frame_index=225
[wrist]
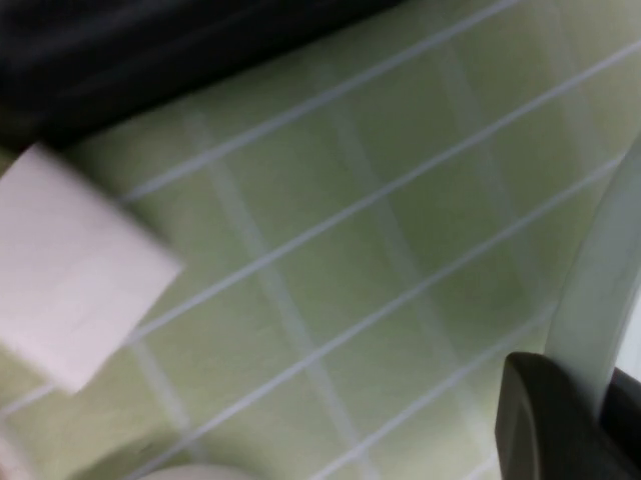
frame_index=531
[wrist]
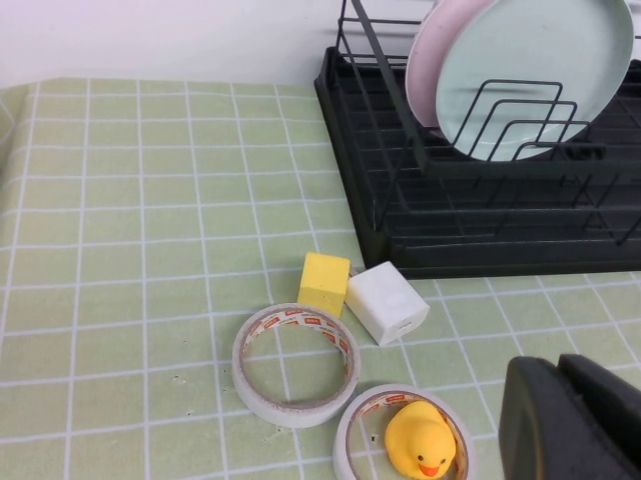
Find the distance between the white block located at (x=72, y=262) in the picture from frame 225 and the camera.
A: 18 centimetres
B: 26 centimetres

A

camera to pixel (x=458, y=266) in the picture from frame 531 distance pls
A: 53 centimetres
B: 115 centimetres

A

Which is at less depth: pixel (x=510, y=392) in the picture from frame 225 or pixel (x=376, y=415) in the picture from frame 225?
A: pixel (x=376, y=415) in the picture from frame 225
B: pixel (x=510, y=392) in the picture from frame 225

B

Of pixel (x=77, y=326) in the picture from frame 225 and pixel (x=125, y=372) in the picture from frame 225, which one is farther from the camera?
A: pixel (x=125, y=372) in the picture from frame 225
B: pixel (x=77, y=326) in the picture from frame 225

A

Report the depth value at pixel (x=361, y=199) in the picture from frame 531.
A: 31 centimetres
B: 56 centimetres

B

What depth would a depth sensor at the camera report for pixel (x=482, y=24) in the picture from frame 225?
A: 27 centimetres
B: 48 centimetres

A

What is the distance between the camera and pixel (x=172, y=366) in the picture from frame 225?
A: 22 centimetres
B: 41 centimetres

A

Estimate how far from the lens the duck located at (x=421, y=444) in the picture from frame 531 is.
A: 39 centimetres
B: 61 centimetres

A

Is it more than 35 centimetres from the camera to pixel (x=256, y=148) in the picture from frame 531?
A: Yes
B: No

A

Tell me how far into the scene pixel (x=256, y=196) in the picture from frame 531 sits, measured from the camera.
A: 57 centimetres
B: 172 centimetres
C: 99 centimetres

A

